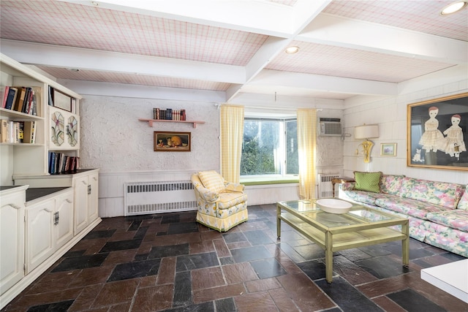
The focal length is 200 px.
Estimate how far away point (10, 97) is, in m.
2.011
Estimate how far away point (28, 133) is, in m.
2.271
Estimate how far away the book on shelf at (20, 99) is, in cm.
209.4
